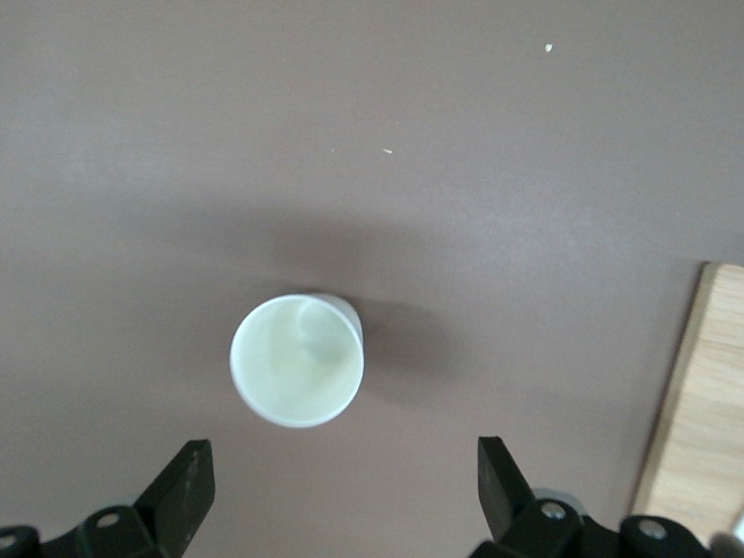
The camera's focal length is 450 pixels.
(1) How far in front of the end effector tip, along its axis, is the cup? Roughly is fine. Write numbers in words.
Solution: seventeen centimetres
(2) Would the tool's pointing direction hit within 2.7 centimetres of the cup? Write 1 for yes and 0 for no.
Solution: 0
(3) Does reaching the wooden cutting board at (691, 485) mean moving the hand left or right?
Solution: right
